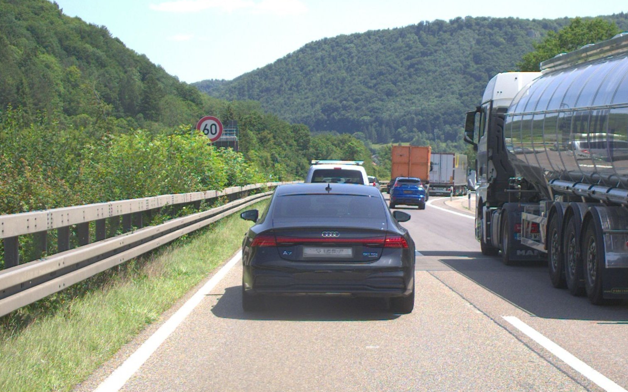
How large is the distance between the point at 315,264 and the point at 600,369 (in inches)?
158

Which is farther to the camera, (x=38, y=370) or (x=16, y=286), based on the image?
(x=16, y=286)

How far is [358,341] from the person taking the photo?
42.3ft

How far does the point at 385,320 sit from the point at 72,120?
870 centimetres

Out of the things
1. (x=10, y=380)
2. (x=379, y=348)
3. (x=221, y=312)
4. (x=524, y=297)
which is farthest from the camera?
(x=524, y=297)

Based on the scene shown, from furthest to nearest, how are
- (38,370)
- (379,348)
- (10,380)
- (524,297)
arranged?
(524,297), (379,348), (38,370), (10,380)

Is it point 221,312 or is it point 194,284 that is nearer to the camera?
point 221,312

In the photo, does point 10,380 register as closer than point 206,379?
Yes

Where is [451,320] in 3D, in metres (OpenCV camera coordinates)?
(1.44, 1.29, 14.87)

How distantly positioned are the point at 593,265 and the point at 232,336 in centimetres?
627

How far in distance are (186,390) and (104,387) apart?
0.59 metres

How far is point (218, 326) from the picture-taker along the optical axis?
14035 mm

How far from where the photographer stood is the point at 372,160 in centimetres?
3265

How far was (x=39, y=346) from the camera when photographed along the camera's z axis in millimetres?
10784

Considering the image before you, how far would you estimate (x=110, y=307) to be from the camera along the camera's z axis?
13698 mm

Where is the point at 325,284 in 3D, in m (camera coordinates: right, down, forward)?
(0.11, 0.88, 14.35)

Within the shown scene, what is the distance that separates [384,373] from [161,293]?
5750 mm

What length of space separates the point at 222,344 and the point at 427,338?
6.54ft

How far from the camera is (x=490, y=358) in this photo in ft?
38.7

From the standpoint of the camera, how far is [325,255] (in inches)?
572

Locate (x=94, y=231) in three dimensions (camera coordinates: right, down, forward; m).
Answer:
(-2.58, 0.42, 16.79)

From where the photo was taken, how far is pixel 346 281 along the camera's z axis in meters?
14.3

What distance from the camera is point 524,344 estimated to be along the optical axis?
12.8m
